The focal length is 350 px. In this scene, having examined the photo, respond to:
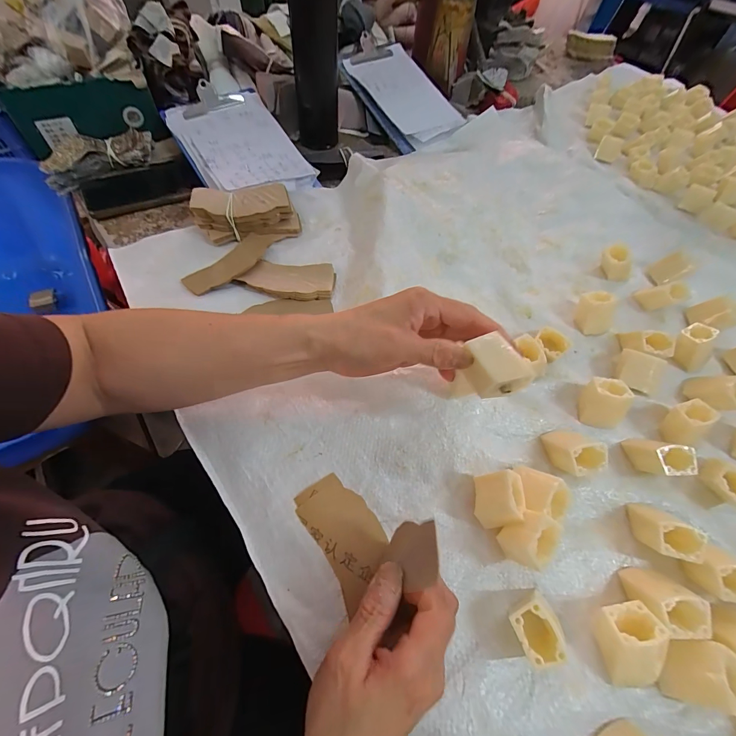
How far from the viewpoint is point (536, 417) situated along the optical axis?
339 mm

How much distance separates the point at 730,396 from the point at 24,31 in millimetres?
936

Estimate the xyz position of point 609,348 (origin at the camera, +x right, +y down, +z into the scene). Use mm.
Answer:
(281, -23, 405)

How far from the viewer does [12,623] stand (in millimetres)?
170

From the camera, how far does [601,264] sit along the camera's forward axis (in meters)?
0.470

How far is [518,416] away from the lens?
1.095 ft

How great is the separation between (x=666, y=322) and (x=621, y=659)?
389 millimetres

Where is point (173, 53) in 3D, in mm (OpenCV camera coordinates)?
(-268, -434, 479)

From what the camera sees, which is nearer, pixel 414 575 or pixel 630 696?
pixel 414 575

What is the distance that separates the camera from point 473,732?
220mm

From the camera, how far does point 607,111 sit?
0.683 metres

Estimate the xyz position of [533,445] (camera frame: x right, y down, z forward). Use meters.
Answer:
(0.156, 0.073, 0.327)

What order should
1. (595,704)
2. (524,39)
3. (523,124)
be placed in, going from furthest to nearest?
(524,39)
(523,124)
(595,704)

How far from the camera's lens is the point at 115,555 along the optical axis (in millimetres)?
220

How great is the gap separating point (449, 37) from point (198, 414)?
79.9 cm

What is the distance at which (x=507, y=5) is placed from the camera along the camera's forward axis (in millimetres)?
795

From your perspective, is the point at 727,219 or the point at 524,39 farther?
the point at 524,39

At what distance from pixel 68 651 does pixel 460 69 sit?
102.0cm

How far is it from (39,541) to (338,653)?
0.174 metres

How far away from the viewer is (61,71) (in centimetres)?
45.1

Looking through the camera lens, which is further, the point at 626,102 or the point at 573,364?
the point at 626,102

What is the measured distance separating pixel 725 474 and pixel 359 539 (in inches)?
12.78

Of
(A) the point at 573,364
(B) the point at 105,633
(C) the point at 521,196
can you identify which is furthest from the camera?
(C) the point at 521,196
